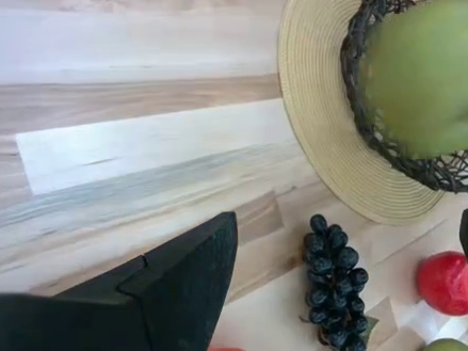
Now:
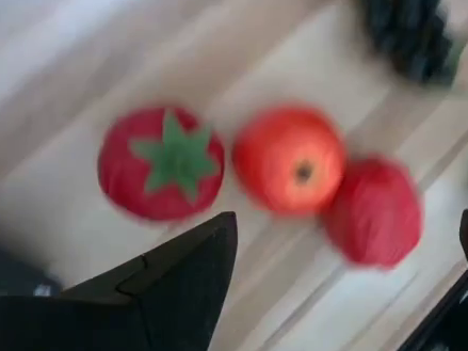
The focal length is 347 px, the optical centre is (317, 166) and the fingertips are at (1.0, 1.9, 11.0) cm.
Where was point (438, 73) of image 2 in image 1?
[353, 347]
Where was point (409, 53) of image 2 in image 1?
[333, 330]
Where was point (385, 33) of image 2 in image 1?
[319, 309]
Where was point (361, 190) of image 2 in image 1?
out of view
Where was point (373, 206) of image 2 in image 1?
out of view
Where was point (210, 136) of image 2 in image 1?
out of view
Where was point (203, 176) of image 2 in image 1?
out of view
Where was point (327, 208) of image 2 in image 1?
out of view
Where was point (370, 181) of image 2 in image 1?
out of view
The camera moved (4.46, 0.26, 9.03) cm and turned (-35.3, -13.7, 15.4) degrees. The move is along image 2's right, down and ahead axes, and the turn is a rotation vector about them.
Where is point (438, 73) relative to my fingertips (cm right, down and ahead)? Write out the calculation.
In image 1: (353, 347)
Lens distortion: small, but the parallax is too slight for a reliable depth
Depth by eye ≈ 26.8 cm
Right of the camera = (x − centre x) × depth ÷ focal length = (438 − 317) × 26.8 ÷ 347 = 9.3 cm
Down from the camera = (y − centre y) × depth ÷ focal length = (73 − 166) × 26.8 ÷ 347 = -7.2 cm
Offset = (right, down, depth) − fingertips = (9.3, -7.2, 26.8) − (1.0, 1.9, 11.0) = (8.3, -9.1, 15.8) cm
Would the fingertips close on that exact spot? no
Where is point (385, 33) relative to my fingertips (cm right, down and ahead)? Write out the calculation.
In image 1: (319, 309)
Lens distortion: small
Corrected for the turn = (319, 309) rotated by (35.3, 13.7, -15.4) degrees = (412, 72)
Disparity in y = 72 − 33 = 39 px
Pixels from centre = 72 − 166 = -94 px
Depth = (focal length × move down − pixels from centre × move ahead) ÷ disparity = (347 × 0.26 − (-94) × 9.03) ÷ 39 = (90.22 − (-848.82)) ÷ 39 = 939.04 ÷ 39 = 24.1 cm
Right of the camera = (x − centre x) × depth ÷ focal length = (385 − 317) × 24.1 ÷ 347 = 4.7 cm
Down from the camera = (y − centre y) × depth ÷ focal length = (33 − 166) × 24.1 ÷ 347 = -9.2 cm
Offset = (right, down, depth) − fingertips = (4.7, -9.2, 24.1) − (1.0, 1.9, 11.0) = (3.7, -11.1, 13.1) cm
Would the fingertips close on that exact spot? no
